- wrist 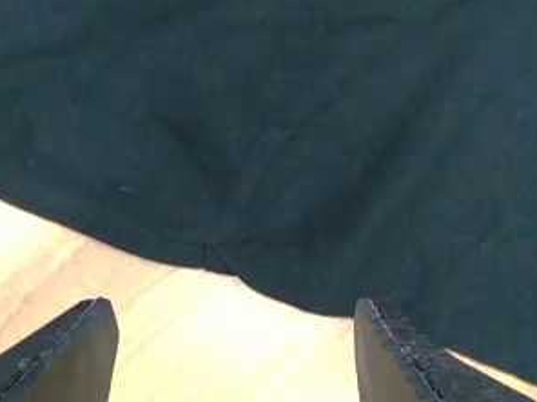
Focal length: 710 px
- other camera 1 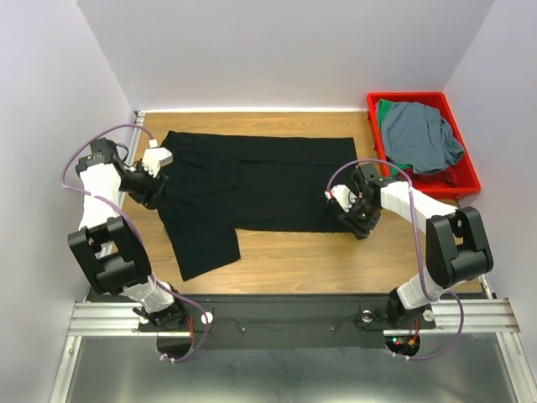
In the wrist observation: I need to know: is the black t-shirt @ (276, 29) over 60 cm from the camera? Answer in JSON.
{"estimate": false}

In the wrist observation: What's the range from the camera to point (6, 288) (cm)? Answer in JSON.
{"estimate_cm": 26.5}

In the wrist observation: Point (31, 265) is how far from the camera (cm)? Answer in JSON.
{"estimate_cm": 26.4}

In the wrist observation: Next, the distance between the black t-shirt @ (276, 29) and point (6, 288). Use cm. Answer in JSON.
{"estimate_cm": 13.8}

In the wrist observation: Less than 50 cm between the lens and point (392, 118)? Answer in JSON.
{"estimate": true}

